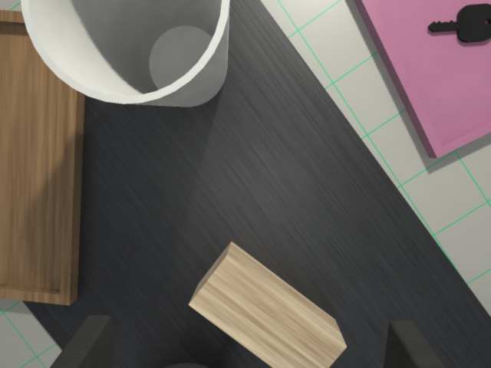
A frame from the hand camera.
Tell me the end-effector-frame translation to the key. Answer in centimeters.
=> right by 14.4 cm, up by 14.1 cm, forward by 13.3 cm
to point at the tray at (433, 70) how must the gripper move in left right and up down
Answer in centimeters.
=> right by 12.5 cm, up by 11.2 cm
Along the gripper's pointing direction, would the block lie beyond a 20 cm advance? Yes or no?
=> no
What lateral and vertical jog brings the TCP onto the line toward the cup at (134, 47)? Answer in centimeters.
=> left by 7.4 cm, up by 12.5 cm
